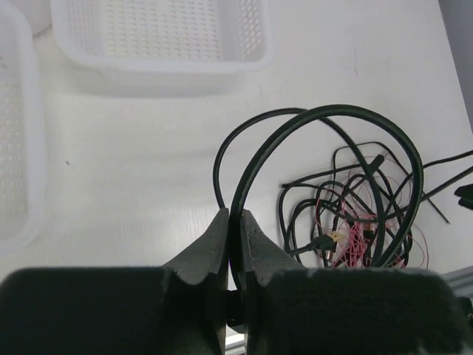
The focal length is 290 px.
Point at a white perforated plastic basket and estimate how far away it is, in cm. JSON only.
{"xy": [131, 36], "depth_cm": 43.7}
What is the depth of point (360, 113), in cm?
15.0
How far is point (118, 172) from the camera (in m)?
0.410
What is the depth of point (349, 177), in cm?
51.4
